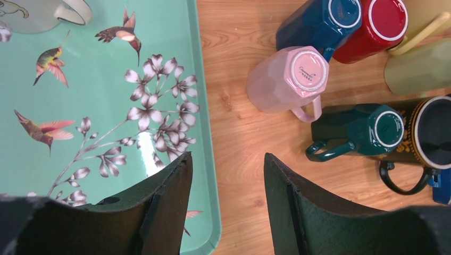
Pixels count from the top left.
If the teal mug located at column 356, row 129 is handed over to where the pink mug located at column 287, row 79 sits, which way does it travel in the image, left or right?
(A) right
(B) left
(B)

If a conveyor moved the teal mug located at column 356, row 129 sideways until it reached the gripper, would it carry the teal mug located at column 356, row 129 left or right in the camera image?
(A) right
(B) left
(B)

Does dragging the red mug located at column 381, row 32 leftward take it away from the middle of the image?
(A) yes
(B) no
(B)

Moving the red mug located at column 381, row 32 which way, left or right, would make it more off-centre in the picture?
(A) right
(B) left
(A)

